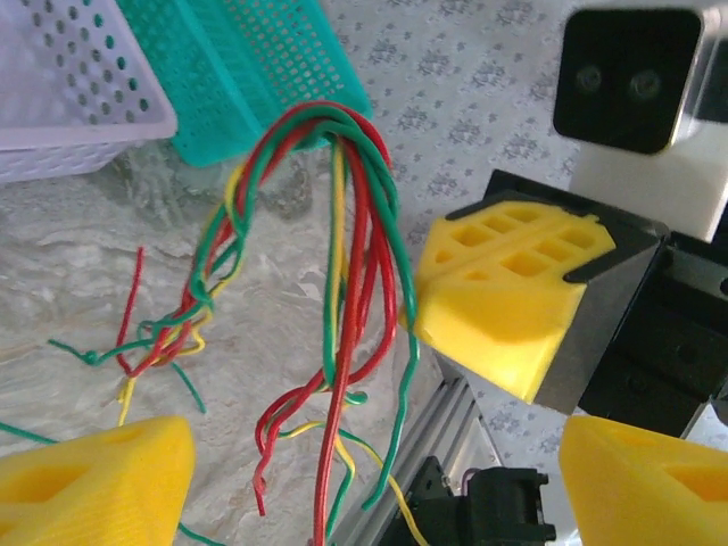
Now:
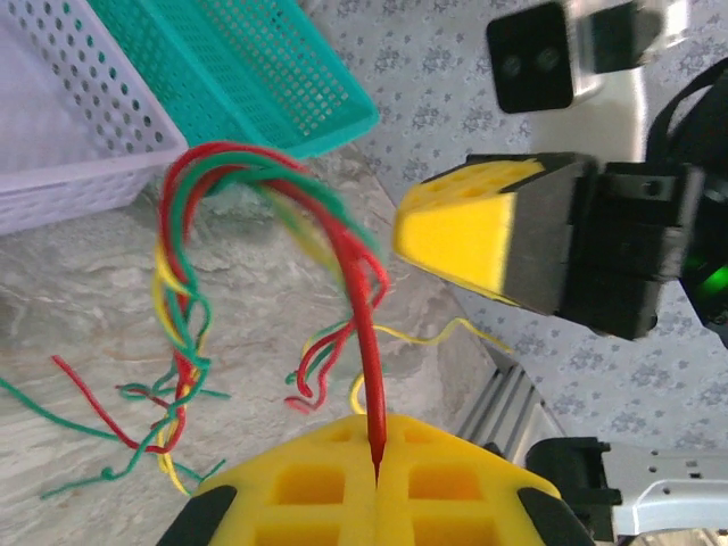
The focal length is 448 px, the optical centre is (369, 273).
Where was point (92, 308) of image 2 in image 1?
[41, 289]
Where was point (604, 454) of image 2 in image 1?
[542, 487]
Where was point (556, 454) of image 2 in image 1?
[499, 485]
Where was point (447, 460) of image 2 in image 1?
on the gripper
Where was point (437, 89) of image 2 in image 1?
[429, 93]
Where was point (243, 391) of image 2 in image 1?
[200, 393]
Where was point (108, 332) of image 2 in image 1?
[57, 318]
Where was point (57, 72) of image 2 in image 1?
[27, 3]
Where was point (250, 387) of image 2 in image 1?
[207, 389]
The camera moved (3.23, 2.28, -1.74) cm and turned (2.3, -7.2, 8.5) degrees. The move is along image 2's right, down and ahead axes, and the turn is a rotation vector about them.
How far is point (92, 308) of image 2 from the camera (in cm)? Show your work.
Same point in image 1: (41, 289)
Lens distortion: small
Without the rotation = (41, 289) rotated by (-2.3, 7.2, -8.5) degrees = (126, 346)
Disparity in y = 346 - 308 = 38 px
Pixels from centre = 346 - 273 = 73 px
Depth = (focal length * move down - pixels from centre * move ahead) / disparity = (448 * 2.28 - 73 * (-1.74)) / 38 = (1021.44 - (-127.02)) / 38 = 1148.46 / 38 = 30.2 cm
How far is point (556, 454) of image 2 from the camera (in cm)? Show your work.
Same point in image 1: (499, 485)
Lens distortion: small
Without the rotation = (499, 485) rotated by (-2.3, 7.2, -8.5) degrees = (600, 491)
Disparity in x = 600 - 556 = 44 px
Pixels from centre = 600 - 369 = 231 px
Depth = (focal length * move right - pixels from centre * move ahead) / disparity = (448 * 3.23 - 231 * (-1.74)) / 44 = (1447.04 - (-401.94)) / 44 = 1848.98 / 44 = 42.0 cm
